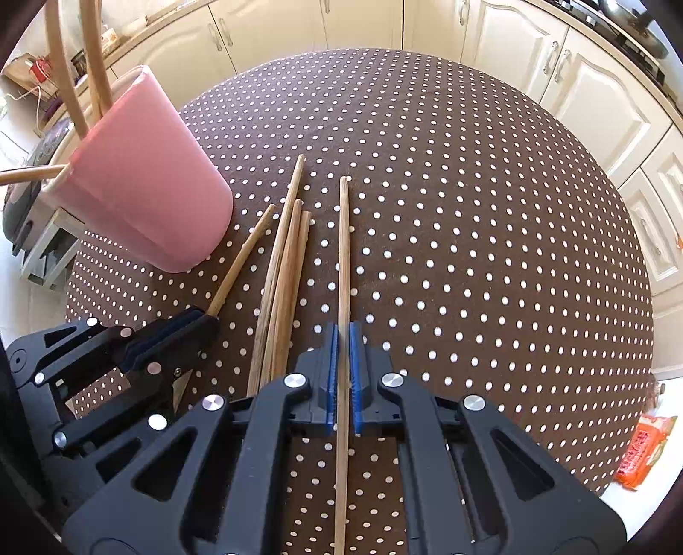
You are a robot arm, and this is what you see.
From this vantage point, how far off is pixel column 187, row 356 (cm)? Around 11.3 cm.
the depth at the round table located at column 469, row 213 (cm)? Around 15.0 cm.
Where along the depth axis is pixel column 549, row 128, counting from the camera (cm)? Around 17.5 cm.
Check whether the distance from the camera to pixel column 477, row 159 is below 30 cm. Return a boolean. True
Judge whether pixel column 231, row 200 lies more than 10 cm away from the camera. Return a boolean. True
